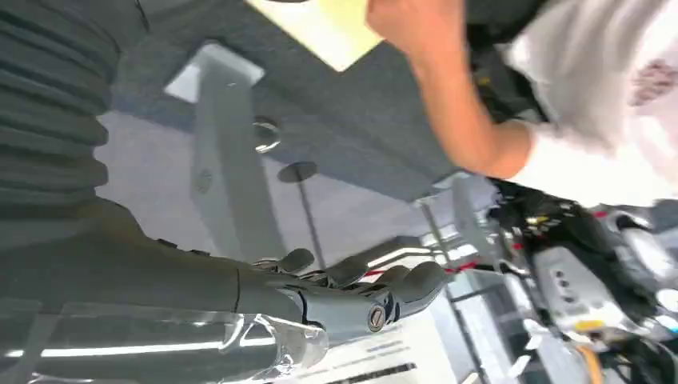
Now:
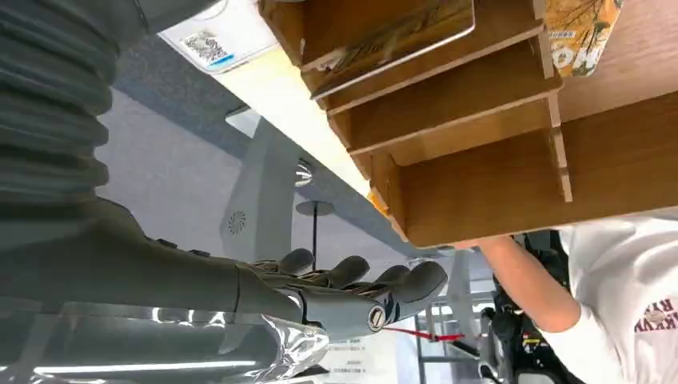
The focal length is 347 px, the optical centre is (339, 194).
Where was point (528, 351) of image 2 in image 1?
[539, 234]
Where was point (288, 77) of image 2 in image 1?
out of view
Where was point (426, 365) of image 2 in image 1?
[458, 304]
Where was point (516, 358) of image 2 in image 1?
[529, 242]
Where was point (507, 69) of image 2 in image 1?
out of view
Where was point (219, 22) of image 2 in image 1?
out of view
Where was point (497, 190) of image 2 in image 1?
out of view
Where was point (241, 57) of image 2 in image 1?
out of view
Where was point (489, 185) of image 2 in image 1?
out of view
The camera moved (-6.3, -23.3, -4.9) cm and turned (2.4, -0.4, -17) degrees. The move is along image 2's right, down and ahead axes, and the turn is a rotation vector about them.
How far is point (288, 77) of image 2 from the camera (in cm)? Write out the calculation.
Match in image 1: out of view, so can't triangulate
Depth by eye ≈ 27.6 cm
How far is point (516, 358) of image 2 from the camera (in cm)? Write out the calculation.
Match in image 1: (529, 242)
Lens distortion: small
Without the rotation = (529, 242) rotated by (-2.4, 0.4, 17) degrees = (509, 312)
Disparity in y = 312 - 358 = -46 px
Pixels from centre = 312 - 194 = 118 px
Depth = (focal length × move down - pixels from centre × move ahead) / disparity = (347 × (-23.3) - 118 × (-4.9)) / (-46) = (-8085.1 - (-578.2)) / (-46) = -7506.9 / (-46) = 163.2 cm
